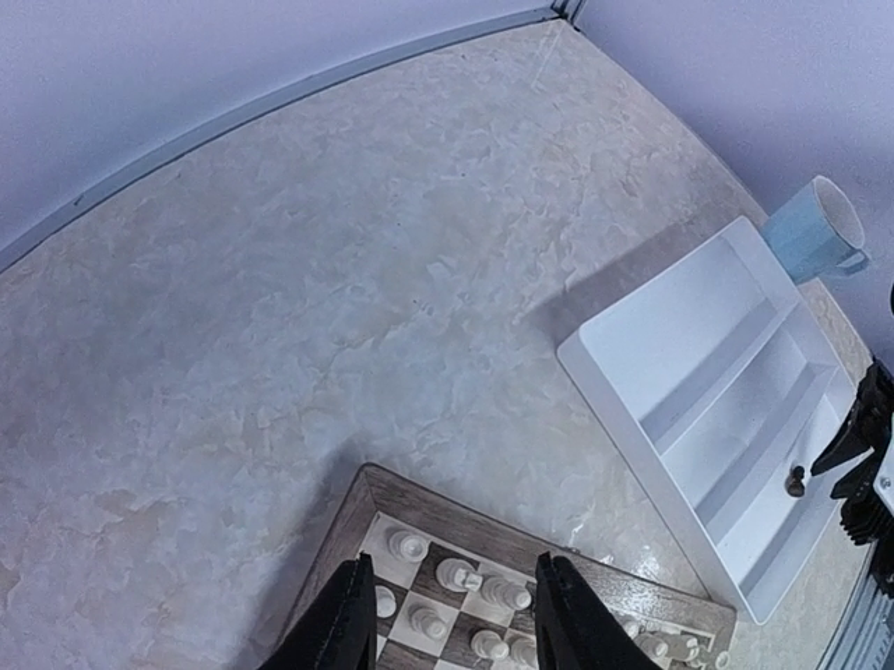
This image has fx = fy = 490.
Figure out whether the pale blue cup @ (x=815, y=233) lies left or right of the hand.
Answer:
right
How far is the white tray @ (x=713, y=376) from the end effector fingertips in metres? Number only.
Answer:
0.354
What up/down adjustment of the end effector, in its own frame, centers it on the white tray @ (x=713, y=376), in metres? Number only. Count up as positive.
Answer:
-0.106
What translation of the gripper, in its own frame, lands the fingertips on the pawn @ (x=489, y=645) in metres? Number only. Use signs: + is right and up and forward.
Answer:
(+0.021, -0.164, +0.071)
